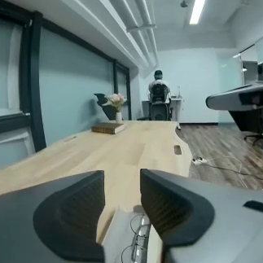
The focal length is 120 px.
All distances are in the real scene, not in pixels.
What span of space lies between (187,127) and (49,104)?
11.412 feet

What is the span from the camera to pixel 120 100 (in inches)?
41.34

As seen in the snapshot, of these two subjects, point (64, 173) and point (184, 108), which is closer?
point (64, 173)

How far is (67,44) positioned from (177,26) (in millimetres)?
3563

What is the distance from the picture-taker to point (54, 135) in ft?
3.370

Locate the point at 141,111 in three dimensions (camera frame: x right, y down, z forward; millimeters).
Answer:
(251, -514, 3074)

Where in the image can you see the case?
(114, 236)

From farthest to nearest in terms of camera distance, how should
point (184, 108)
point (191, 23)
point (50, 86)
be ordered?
point (184, 108), point (191, 23), point (50, 86)

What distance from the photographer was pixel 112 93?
217.2cm

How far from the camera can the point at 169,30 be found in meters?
3.034

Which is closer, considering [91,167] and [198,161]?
[91,167]

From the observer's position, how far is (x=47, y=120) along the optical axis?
93.9 centimetres

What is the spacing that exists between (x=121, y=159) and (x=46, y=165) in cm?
31.3

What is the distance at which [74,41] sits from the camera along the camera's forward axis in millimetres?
1070

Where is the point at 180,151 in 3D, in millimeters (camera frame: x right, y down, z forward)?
(226, 97, 557)

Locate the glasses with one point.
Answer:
[138, 244]

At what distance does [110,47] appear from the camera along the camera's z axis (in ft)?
4.912

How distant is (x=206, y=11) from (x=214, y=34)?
93.0 cm

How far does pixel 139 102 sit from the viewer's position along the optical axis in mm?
2986
